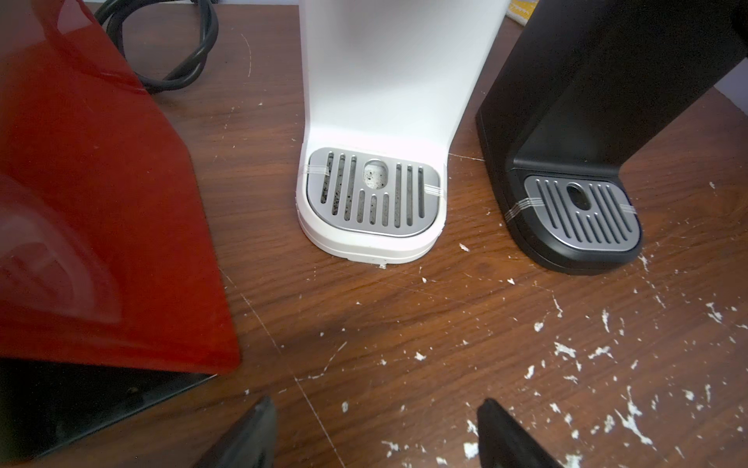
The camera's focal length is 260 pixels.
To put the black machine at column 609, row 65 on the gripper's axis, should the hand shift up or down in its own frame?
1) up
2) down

1

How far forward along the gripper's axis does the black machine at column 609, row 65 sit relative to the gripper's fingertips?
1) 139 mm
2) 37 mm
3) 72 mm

1

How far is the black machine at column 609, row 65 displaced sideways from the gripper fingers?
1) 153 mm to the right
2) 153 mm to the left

1

